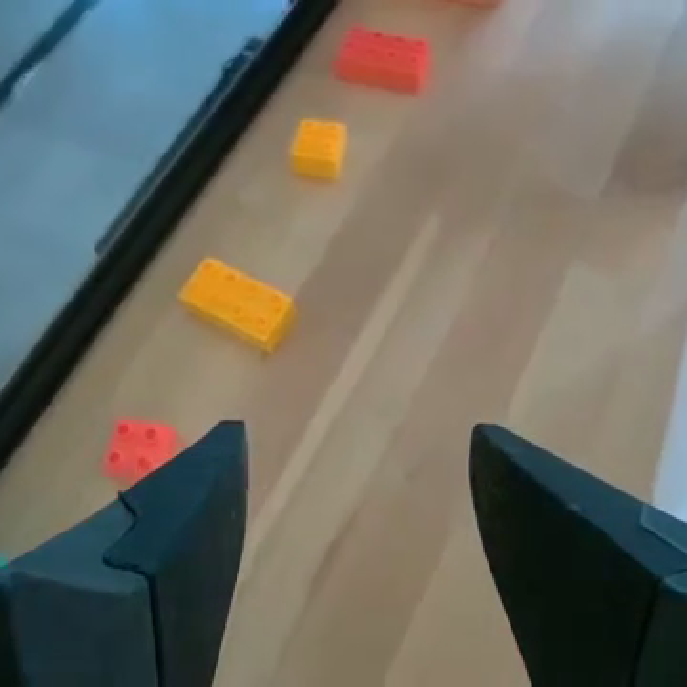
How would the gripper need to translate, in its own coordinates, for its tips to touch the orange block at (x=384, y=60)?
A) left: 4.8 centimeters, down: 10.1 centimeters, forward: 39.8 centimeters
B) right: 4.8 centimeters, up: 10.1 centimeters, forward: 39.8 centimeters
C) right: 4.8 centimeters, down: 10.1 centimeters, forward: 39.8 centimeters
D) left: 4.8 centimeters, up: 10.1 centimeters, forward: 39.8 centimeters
B)

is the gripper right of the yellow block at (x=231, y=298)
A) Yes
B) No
A)

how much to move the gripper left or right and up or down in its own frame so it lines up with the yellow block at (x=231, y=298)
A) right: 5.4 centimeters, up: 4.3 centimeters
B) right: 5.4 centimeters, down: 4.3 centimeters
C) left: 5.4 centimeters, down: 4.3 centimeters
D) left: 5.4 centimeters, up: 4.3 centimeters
C)

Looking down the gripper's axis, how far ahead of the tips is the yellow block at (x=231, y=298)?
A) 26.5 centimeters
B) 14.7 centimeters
A)

